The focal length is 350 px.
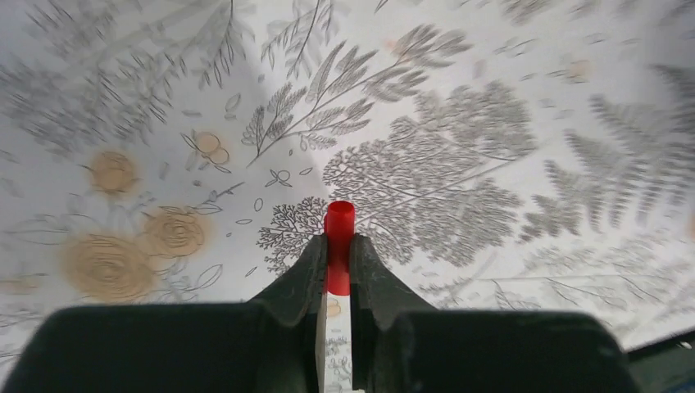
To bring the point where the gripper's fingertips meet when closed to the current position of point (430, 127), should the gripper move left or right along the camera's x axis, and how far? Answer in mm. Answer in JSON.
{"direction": "right", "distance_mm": 41}

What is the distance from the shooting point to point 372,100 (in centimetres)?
15.8

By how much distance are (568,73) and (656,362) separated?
0.280 m

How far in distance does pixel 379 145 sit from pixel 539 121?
0.269 feet

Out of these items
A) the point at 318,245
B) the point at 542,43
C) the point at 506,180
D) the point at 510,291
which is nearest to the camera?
the point at 318,245

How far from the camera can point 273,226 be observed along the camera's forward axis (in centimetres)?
18.1

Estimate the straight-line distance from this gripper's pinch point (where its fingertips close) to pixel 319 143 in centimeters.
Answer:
4.9

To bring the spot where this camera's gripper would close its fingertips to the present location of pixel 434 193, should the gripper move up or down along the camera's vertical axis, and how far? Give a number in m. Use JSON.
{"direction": "up", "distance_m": 0.022}

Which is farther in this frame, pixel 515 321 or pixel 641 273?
pixel 641 273

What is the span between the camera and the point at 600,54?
0.163m

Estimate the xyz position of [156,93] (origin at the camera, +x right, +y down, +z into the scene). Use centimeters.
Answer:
(-8.0, -4.4, 14.4)

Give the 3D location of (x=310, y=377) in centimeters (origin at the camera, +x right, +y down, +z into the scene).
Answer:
(-0.7, 3.1, 6.1)

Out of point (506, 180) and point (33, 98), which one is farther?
point (506, 180)

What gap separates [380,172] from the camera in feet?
0.575

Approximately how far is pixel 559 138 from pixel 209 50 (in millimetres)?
172

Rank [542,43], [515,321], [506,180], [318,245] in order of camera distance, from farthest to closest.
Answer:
1. [506,180]
2. [542,43]
3. [318,245]
4. [515,321]

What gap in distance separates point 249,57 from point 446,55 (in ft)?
0.276

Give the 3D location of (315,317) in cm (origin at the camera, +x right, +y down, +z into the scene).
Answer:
(-0.6, 2.2, 6.6)

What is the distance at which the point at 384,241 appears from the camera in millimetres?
196

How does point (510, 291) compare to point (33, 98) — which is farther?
point (510, 291)

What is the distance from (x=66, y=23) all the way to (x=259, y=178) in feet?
0.299

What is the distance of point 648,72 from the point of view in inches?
6.74

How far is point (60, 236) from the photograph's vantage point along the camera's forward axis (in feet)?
0.547

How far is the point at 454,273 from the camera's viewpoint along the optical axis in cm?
21.4

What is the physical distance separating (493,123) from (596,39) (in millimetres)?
57

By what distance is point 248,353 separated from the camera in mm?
31

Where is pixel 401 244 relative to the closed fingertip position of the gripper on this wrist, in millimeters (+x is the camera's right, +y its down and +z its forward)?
(31, 6, 49)
